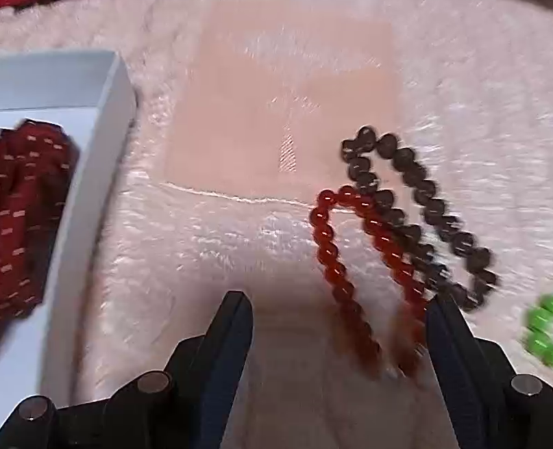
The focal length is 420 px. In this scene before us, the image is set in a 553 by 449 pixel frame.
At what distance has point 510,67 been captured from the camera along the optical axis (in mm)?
210

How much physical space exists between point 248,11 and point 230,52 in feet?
0.129

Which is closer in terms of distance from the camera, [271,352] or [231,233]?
[271,352]

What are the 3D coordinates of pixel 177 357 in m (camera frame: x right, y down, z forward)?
(-0.023, 0.030, 0.091)

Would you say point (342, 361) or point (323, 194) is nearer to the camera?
point (342, 361)

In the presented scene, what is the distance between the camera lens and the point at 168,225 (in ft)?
0.517

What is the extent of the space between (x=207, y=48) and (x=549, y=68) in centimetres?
21.0

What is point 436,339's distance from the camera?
102 millimetres

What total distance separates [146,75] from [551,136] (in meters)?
0.214

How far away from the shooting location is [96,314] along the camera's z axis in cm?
14.1

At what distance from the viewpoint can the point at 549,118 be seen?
0.630 ft

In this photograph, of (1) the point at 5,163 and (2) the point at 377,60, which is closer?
(1) the point at 5,163

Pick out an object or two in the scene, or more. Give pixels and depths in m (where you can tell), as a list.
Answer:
- white tray [96,194]: 0.148 m
- pink bedspread [480,99]: 0.195 m
- dark brown beaded bracelet [421,216]
- red-orange beaded bracelet [367,266]

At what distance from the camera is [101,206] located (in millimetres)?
153

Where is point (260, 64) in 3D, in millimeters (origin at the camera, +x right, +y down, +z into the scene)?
(-9, -80, 200)

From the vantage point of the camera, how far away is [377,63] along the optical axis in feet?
0.669

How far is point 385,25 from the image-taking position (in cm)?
22.1

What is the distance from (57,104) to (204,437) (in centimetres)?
17.5
